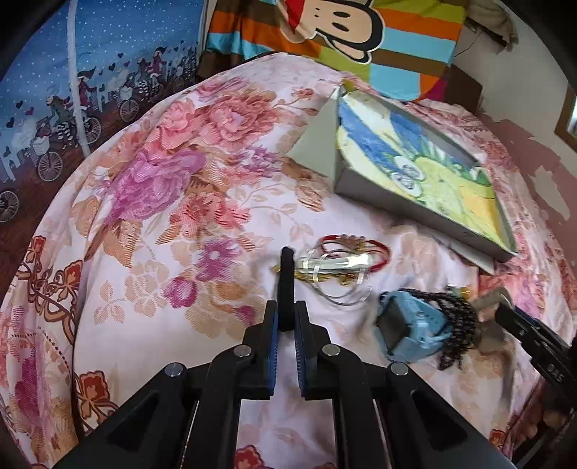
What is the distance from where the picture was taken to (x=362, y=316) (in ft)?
0.509

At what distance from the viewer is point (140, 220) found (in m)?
0.144

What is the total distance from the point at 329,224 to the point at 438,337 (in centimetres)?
13.0

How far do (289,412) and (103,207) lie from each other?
0.667 ft

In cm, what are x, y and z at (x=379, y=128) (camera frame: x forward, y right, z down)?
(30.0, 15.4, -20.1)

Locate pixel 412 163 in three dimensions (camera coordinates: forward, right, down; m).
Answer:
(0.277, 0.193, -0.133)

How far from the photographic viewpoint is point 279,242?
0.548 feet

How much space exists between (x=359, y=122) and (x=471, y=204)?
0.775ft

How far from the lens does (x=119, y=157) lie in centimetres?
19.1

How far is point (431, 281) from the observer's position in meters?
0.194

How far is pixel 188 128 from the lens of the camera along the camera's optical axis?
243mm

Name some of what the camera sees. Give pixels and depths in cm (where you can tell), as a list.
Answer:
- black hair tie (286, 285)
- flowered bedspread (151, 216): 14.9 cm
- gold chain (321, 275)
- red cord bracelet (374, 248)

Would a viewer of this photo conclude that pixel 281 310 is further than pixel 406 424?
Yes

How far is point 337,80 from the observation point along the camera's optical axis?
1.221ft

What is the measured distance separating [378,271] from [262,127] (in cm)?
22.2

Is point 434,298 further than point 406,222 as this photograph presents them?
No

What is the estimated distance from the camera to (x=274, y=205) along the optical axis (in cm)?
18.2

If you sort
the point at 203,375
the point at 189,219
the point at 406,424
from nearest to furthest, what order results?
the point at 406,424 → the point at 203,375 → the point at 189,219
